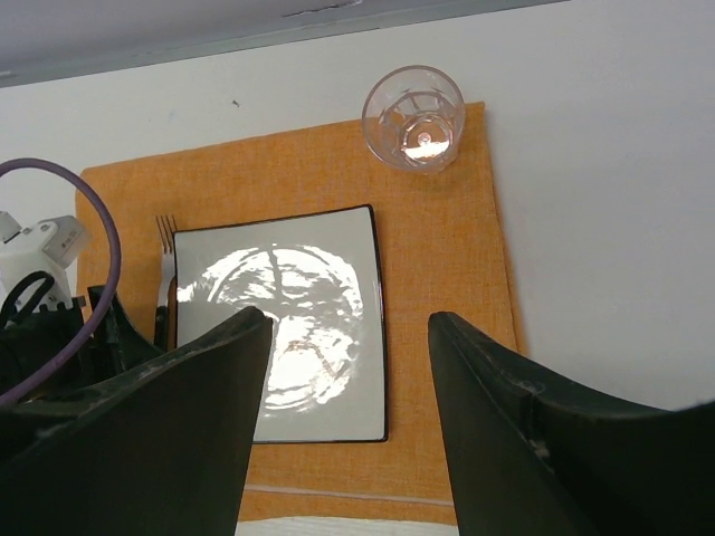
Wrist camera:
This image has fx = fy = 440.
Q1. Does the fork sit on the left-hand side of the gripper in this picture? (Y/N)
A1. Y.

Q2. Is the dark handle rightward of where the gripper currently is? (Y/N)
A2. N.

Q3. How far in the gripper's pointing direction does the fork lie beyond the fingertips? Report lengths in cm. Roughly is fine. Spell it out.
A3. Twenty-six centimetres.

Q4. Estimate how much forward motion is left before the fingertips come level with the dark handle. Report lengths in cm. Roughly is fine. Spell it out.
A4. Seventeen centimetres.

